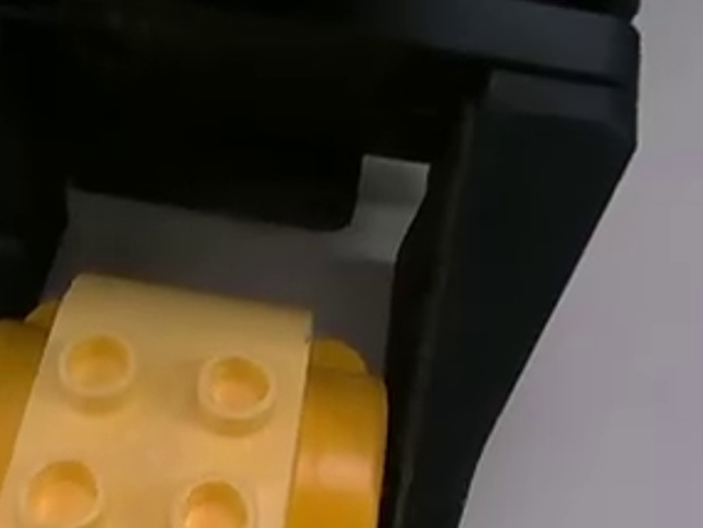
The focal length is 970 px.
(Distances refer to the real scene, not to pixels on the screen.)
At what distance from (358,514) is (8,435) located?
0.039 meters

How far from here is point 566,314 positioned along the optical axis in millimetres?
182

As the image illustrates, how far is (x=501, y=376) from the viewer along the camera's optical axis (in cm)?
11.5

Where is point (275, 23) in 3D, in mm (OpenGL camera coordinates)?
(-9, 28, -112)

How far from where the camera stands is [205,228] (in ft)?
0.599

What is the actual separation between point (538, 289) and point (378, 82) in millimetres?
33

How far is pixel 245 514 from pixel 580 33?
0.218 ft

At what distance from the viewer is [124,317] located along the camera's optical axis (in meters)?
0.113

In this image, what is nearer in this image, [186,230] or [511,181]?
[511,181]

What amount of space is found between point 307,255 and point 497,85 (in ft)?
0.253

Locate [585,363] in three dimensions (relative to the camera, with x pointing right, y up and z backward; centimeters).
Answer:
(4.3, -1.8, -17.6)

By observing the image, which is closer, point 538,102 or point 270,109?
point 538,102

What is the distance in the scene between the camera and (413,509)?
0.115 m

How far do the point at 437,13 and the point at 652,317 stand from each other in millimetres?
95

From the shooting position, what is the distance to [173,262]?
0.177 m

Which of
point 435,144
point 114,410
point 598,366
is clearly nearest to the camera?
point 114,410

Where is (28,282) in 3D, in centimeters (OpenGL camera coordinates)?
(-4.5, -0.3, -13.3)

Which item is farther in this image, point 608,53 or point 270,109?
point 270,109

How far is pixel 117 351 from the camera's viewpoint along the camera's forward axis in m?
0.110

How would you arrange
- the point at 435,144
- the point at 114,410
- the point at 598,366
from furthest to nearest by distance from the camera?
the point at 598,366
the point at 435,144
the point at 114,410

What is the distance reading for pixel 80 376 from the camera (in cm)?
10.8

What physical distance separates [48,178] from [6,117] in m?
0.020

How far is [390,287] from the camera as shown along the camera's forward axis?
0.593ft
